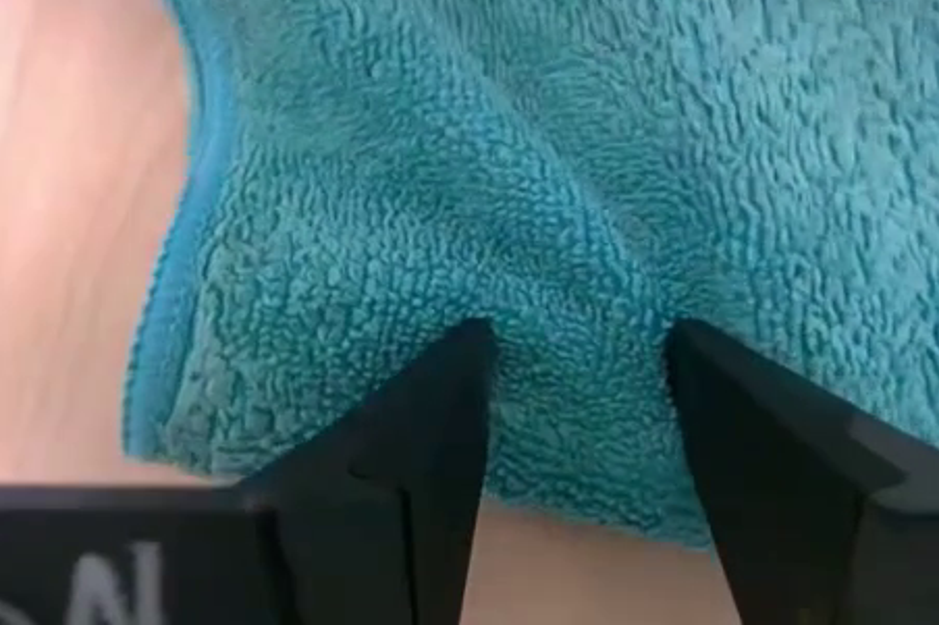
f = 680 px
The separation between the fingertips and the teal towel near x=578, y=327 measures 0.7 cm.
